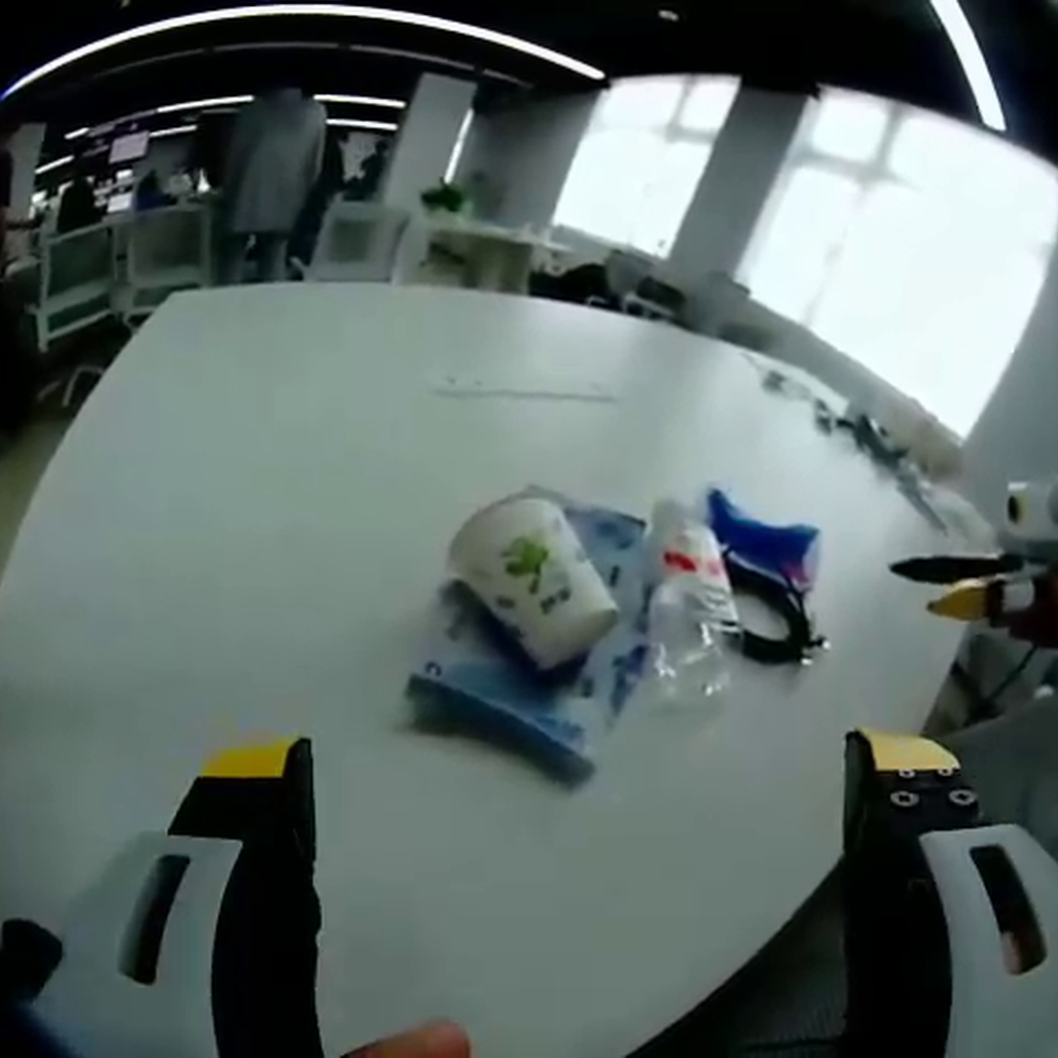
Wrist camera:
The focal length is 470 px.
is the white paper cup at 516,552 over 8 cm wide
no
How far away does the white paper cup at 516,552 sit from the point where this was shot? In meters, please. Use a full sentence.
The white paper cup at 516,552 lies at roughly 0.239 m from the camera.
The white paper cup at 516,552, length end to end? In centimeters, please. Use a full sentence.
In real life, the white paper cup at 516,552 is about 9.2 cm long.
